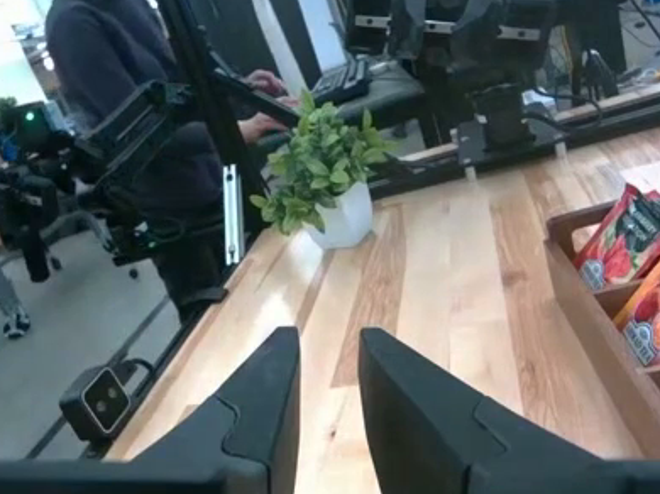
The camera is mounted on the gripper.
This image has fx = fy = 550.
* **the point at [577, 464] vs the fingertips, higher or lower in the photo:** Lower.
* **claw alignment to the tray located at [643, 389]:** Right 16 centimeters, then down 9 centimeters.
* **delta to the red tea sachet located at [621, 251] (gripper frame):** Right 21 centimeters, then down 6 centimeters, then forward 23 centimeters.
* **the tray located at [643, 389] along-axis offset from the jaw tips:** 12 centimeters.
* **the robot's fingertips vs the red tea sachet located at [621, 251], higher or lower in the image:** Lower.
